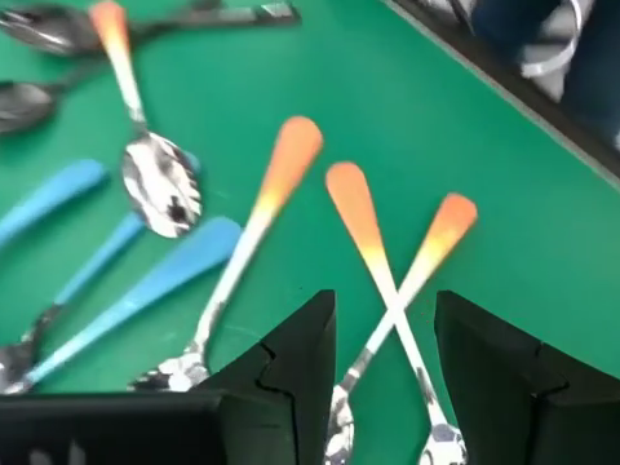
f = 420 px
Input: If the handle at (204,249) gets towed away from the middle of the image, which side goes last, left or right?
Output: right
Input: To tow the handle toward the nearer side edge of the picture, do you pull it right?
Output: no
